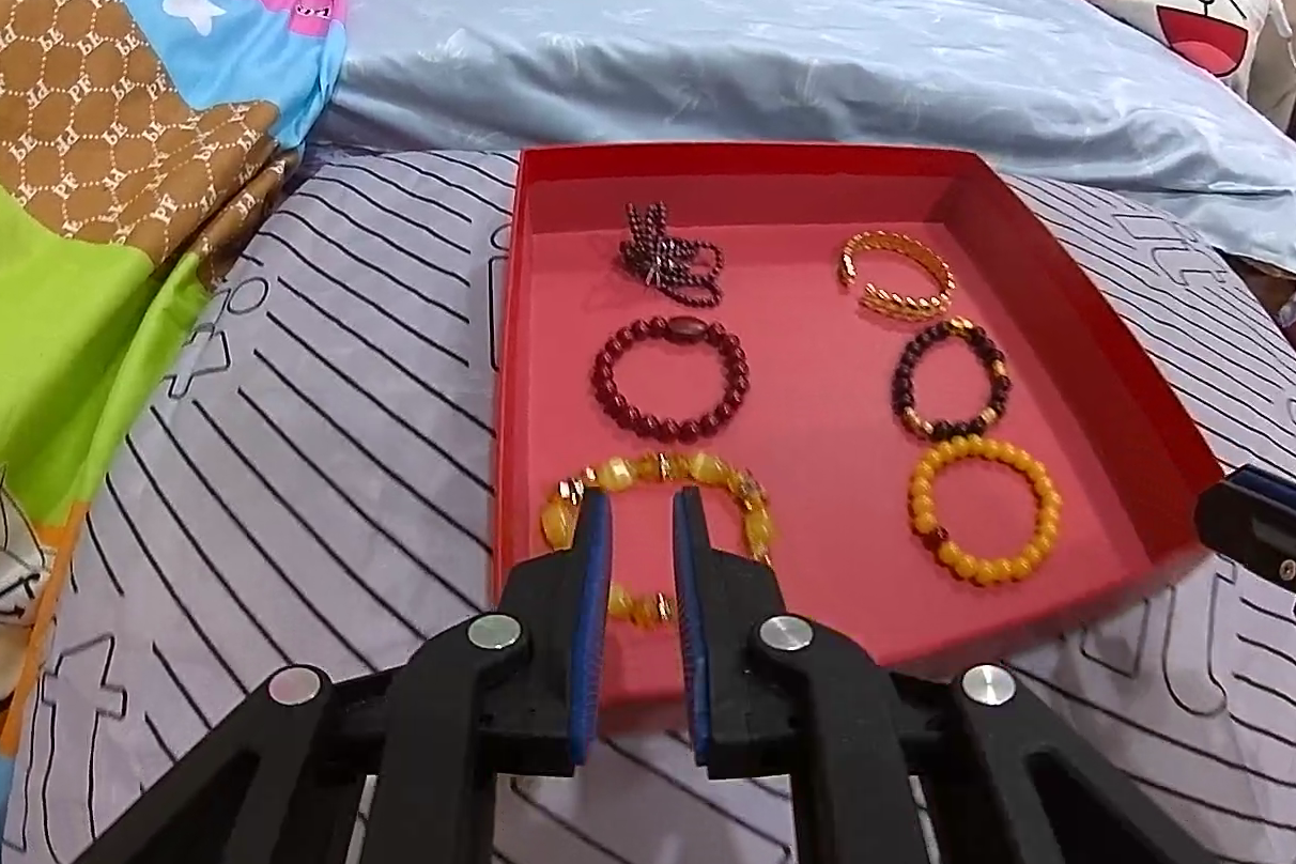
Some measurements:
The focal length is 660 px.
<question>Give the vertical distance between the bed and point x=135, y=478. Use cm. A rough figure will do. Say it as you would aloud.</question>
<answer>zero centimetres</answer>
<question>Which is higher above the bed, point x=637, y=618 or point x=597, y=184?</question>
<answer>point x=597, y=184</answer>
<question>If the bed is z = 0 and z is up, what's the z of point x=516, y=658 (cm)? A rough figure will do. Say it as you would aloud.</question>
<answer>eleven centimetres</answer>
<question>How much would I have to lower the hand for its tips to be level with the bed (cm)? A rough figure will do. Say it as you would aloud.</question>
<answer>eight centimetres</answer>
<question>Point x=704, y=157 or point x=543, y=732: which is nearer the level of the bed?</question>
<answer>point x=704, y=157</answer>
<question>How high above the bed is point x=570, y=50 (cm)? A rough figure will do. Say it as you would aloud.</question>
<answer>three centimetres</answer>
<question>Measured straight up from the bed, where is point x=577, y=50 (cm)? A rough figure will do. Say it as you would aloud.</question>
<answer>three centimetres</answer>
